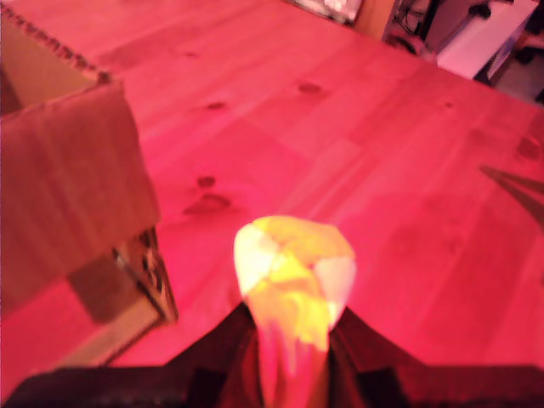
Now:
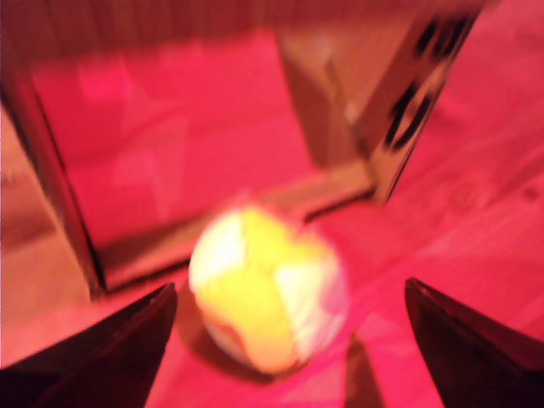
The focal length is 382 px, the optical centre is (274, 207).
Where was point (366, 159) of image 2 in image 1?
[147, 295]
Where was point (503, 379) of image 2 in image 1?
on the gripper
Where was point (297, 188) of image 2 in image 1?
[85, 347]
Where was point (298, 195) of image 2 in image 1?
[87, 353]
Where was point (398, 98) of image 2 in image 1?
[141, 261]
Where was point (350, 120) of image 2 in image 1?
[125, 266]
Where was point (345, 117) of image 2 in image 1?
[120, 266]
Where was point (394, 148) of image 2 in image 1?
[157, 290]
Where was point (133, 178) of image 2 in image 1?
out of view
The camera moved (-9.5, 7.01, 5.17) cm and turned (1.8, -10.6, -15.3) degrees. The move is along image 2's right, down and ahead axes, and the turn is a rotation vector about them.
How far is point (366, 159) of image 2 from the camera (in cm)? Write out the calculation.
Same point in image 1: (147, 295)
Lens distortion: small
Without the rotation = (147, 295) rotated by (-1.8, 10.6, 15.3) degrees = (201, 277)
Disparity in x = 201 - 366 = -165 px
Pixels from centre = 201 - 274 = -73 px
Depth = (focal length * move right - pixels from centre * move ahead) / disparity = (382 * (-9.5) - (-73) * 5.17) / (-165) = (-3629 - (-377.41)) / (-165) = -3251.59 / (-165) = 19.7 cm
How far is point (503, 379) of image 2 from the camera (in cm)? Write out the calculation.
Same point in image 1: it moves with the camera, so can't triangulate
Depth by eye: about 7.9 cm
